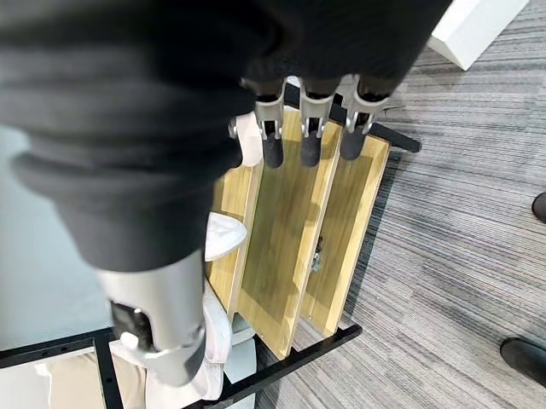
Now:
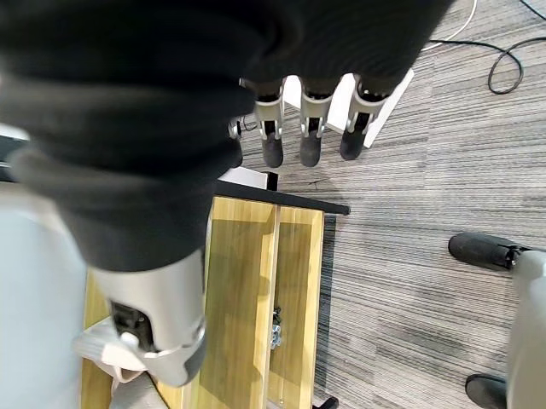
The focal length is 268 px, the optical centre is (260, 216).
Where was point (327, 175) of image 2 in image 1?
[402, 102]
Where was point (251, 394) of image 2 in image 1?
[283, 306]
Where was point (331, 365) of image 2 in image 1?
[361, 298]
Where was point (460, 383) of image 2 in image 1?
[496, 341]
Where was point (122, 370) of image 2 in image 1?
hidden
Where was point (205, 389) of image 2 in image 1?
[245, 292]
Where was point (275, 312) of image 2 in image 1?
[318, 240]
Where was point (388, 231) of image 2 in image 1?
[463, 177]
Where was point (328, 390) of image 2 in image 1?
[354, 318]
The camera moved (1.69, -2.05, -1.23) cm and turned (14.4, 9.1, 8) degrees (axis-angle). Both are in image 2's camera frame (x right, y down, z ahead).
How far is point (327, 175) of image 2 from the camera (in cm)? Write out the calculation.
Same point in image 1: (402, 102)
Lens distortion: small
Without the rotation = (402, 102) rotated by (-14.4, -9.1, -8) degrees = (333, 166)
Disparity in y = 166 - 175 = -9 px, too small to triangulate
Depth ≈ 80.6 cm
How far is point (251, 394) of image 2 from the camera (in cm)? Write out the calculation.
Same point in image 1: (283, 306)
Lens distortion: small
Without the rotation = (283, 306) rotated by (-14.4, -9.1, -8) degrees = (259, 387)
Disparity in x = 259 - 251 = 8 px, too small to triangulate
Depth ≈ 55.8 cm
